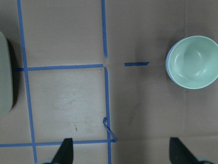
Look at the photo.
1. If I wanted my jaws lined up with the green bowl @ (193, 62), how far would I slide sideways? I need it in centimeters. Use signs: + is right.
+23.4
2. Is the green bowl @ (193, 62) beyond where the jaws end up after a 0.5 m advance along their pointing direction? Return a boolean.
False
